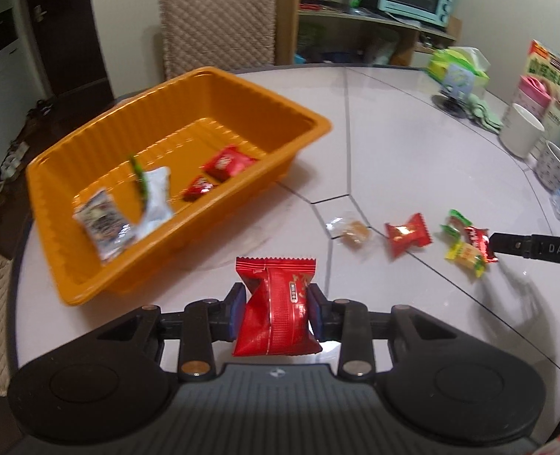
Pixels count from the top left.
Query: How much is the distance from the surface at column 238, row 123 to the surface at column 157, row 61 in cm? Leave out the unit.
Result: 109.0
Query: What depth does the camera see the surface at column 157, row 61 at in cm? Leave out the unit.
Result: 103.1
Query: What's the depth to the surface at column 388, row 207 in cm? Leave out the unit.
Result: 28.4
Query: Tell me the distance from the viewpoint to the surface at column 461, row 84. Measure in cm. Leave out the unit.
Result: 39.9
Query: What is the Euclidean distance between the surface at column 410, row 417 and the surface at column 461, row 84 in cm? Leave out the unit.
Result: 58.0
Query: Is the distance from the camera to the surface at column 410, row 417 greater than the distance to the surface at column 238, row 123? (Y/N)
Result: N
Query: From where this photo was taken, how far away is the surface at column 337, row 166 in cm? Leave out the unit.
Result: 31.6
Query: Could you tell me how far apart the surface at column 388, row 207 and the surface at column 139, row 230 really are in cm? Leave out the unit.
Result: 24.9
